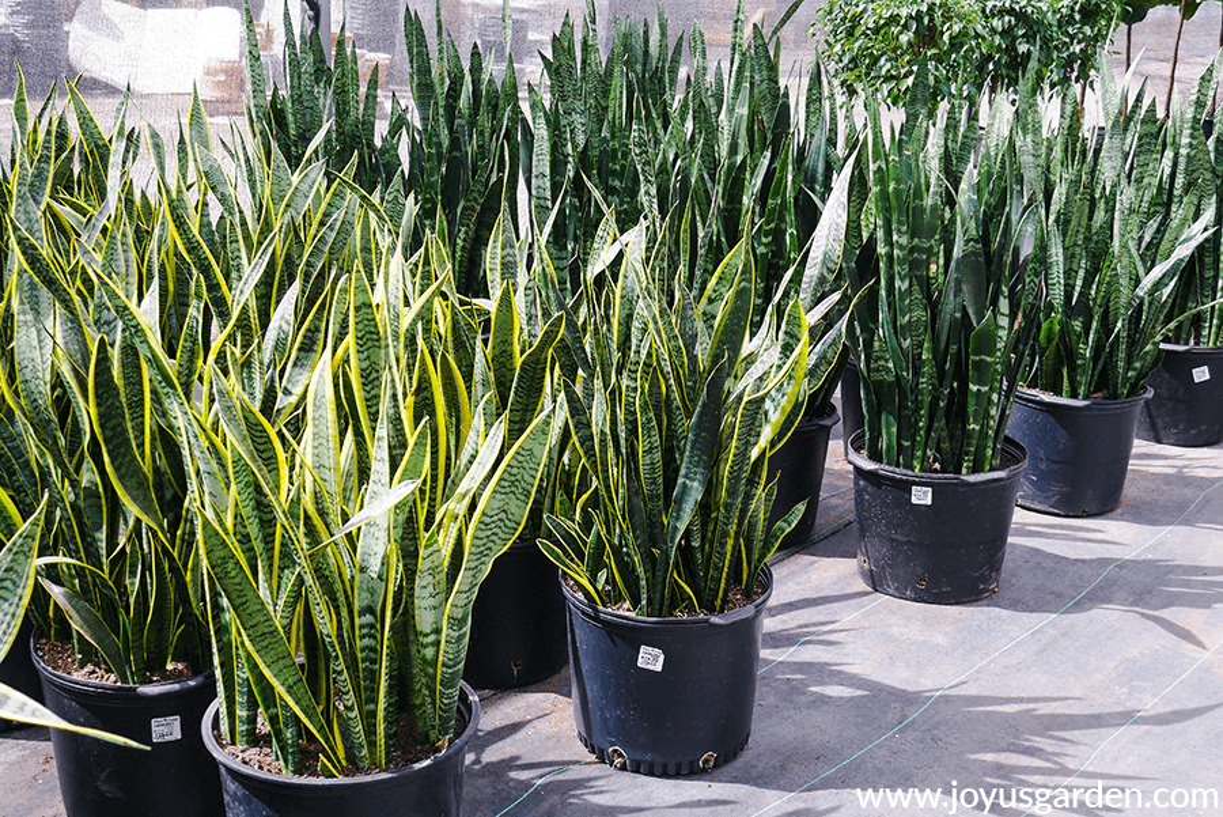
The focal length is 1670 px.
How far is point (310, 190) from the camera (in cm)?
255.1
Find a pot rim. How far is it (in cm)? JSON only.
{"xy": [336, 782], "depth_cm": 180.5}
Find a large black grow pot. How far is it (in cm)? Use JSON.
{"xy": [665, 685], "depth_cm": 226.3}
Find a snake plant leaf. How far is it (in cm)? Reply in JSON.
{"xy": [483, 552], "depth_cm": 183.5}
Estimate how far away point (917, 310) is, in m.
2.787
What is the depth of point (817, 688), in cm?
259.8
